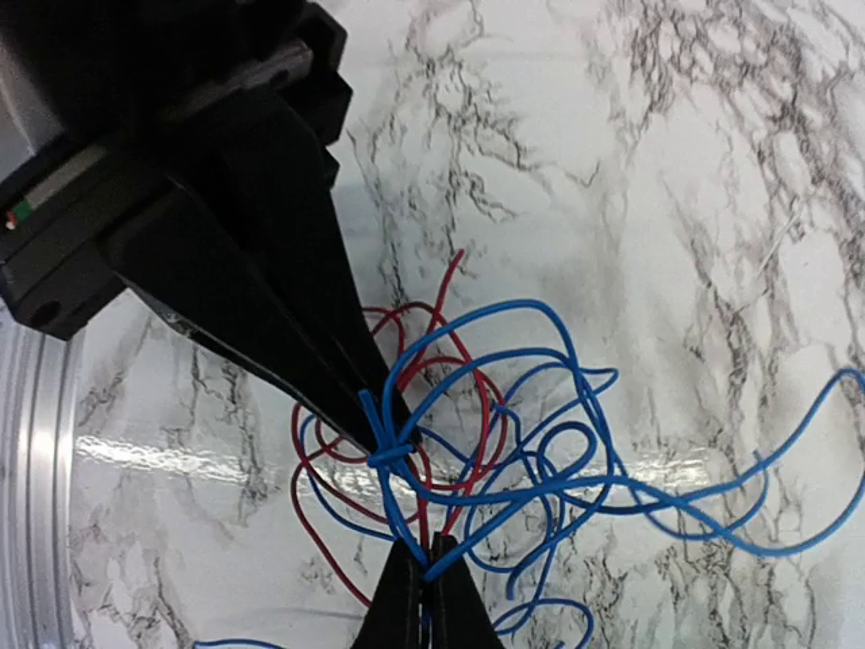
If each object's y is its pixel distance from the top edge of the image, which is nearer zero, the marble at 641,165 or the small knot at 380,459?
the marble
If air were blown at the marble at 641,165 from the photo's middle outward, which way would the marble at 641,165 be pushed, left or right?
right
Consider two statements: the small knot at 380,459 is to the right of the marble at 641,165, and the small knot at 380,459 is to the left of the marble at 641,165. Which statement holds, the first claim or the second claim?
the second claim
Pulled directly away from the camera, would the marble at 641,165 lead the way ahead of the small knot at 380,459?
yes
